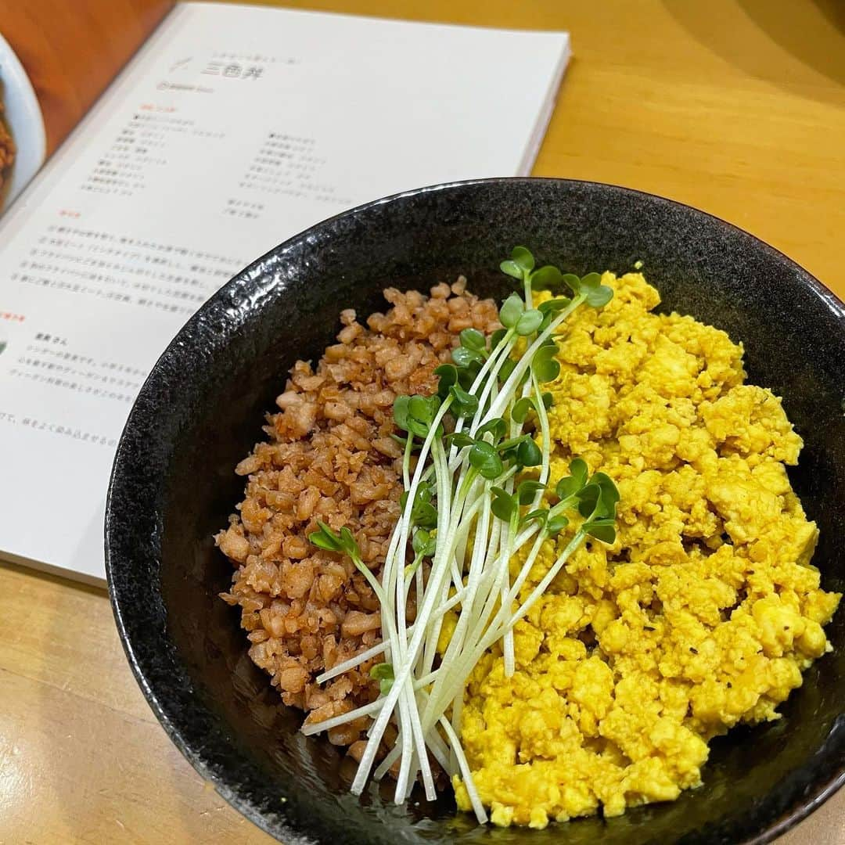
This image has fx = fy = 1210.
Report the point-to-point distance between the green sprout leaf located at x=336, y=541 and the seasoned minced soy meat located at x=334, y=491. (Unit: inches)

0.7

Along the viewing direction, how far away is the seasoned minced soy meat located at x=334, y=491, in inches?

9.4

